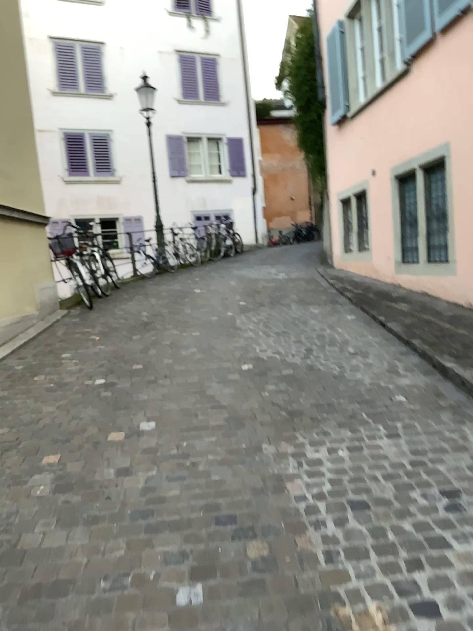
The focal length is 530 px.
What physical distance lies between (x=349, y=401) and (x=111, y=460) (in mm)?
1546

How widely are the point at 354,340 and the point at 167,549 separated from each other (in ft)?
10.0

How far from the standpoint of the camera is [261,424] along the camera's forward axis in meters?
3.18

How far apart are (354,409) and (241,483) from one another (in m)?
1.08

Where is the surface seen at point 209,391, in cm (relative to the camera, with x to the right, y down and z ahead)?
(-19, 59, 376)

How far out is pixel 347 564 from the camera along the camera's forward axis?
193cm

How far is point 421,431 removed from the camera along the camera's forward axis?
292cm

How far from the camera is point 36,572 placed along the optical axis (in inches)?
78.3

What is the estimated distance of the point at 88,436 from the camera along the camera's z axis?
122 inches

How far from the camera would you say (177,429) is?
10.4 ft

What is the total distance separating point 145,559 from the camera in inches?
79.4

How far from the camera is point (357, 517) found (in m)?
2.19

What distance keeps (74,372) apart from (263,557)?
9.05 feet

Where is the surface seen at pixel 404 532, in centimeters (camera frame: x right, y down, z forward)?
(66, 88, 208)

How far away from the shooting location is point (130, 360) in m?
4.59

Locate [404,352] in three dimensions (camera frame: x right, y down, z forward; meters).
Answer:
(1.41, 0.37, 4.41)

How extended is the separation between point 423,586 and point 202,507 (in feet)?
3.13

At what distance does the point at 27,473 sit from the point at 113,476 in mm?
466
